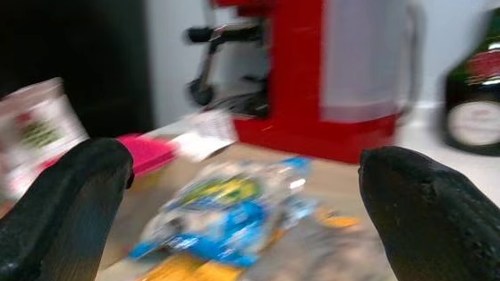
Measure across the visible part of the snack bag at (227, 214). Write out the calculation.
Physical size: about 11.1 cm
Edge pixels: (151, 220), (309, 209)
Apparent size = sqrt((309 - 151)^2 + (220 - 209)^2) = 158 px
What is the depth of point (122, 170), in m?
0.096
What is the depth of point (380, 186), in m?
0.090
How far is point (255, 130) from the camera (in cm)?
45.5
